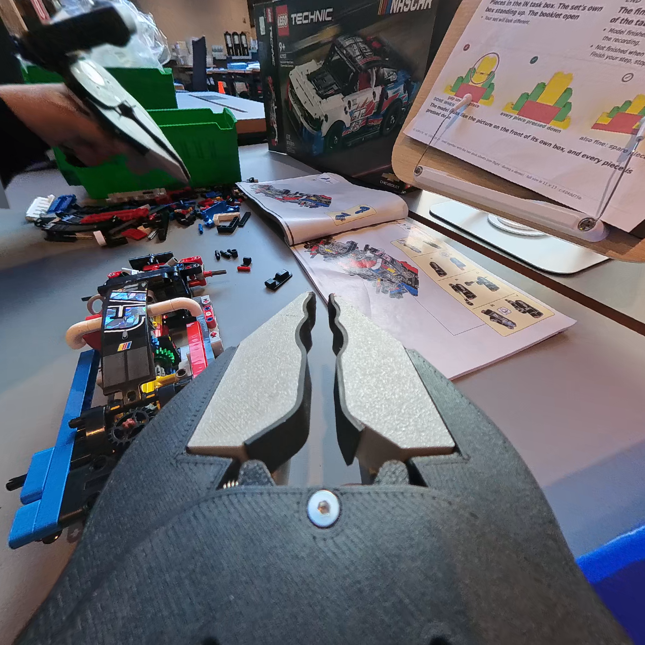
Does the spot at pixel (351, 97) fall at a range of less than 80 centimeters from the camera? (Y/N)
Y.

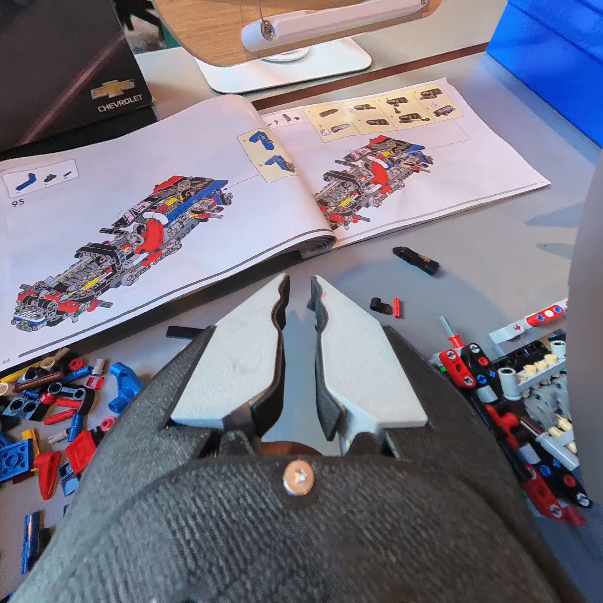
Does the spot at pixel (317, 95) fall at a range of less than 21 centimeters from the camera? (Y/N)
N.

